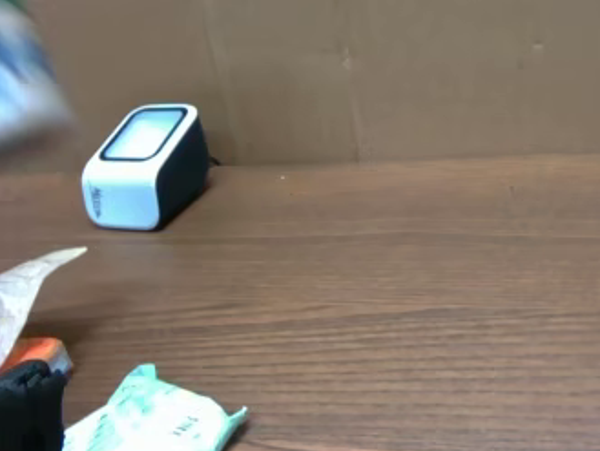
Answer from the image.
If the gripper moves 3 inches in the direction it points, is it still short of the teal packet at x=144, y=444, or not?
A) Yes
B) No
A)
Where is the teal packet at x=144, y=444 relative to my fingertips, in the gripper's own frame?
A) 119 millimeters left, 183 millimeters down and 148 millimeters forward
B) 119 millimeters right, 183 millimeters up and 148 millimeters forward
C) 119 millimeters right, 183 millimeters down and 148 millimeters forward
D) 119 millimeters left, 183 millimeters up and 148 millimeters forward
A)
